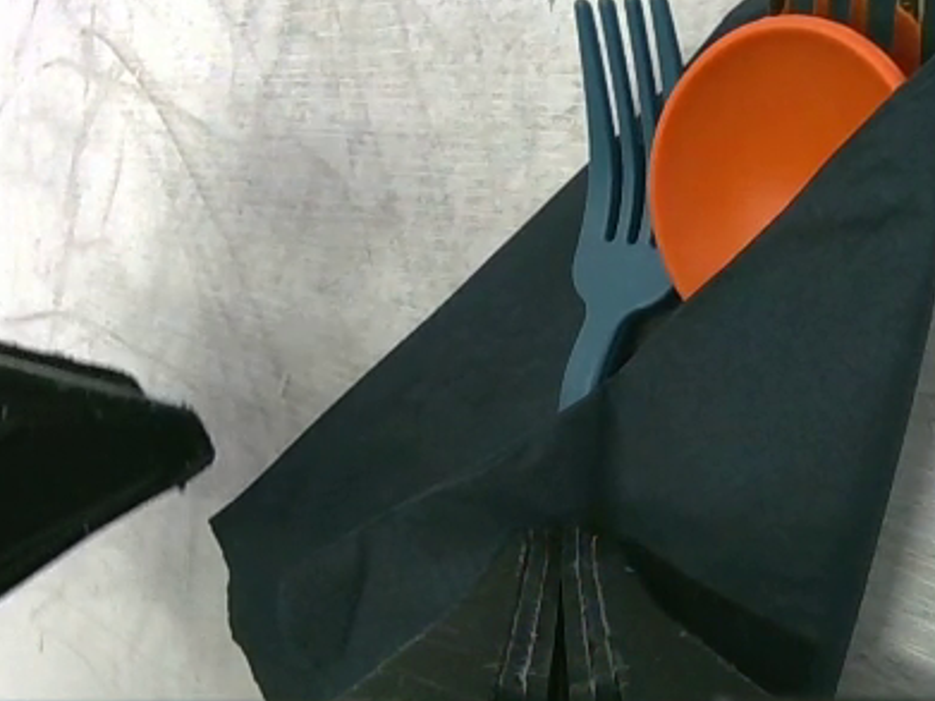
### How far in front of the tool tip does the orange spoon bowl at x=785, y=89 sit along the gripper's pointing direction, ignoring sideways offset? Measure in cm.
3 centimeters

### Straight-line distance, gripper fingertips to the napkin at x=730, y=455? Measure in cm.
3 centimeters

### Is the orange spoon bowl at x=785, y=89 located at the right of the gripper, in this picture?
yes

